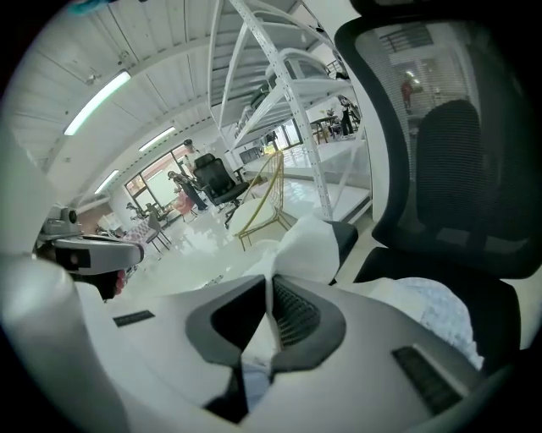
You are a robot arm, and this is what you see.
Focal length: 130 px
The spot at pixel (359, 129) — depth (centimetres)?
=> 64.4 centimetres
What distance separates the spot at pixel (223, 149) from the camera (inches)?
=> 170.1 inches
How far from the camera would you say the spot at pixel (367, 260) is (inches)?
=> 11.4 inches
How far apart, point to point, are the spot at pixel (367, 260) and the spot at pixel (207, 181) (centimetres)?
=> 211.0 centimetres
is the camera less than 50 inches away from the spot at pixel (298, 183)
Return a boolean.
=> False
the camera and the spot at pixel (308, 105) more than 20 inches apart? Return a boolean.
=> True
